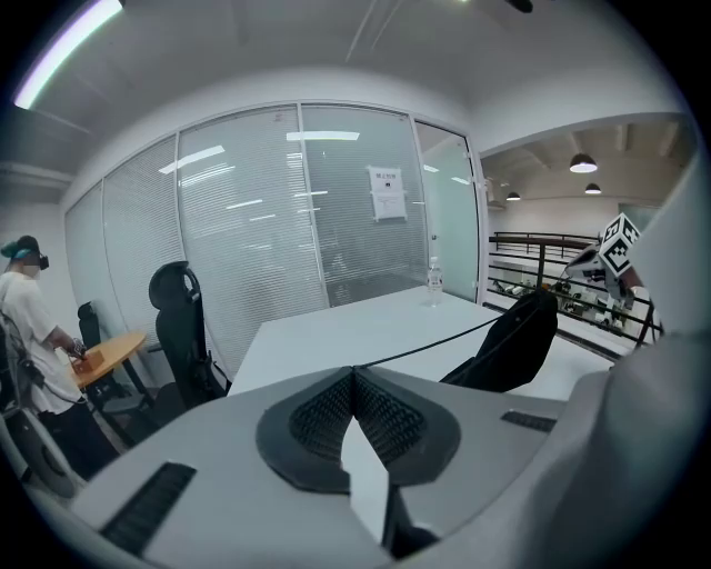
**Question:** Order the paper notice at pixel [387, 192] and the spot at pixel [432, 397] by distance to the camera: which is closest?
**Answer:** the spot at pixel [432, 397]

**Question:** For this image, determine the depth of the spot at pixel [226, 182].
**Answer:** 98.1 cm

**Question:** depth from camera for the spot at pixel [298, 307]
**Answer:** 134.9 cm

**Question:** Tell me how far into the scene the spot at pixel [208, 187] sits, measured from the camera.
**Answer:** 94.0 cm

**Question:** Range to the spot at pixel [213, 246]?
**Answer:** 105.3 cm

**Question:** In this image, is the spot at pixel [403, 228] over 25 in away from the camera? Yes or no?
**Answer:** yes

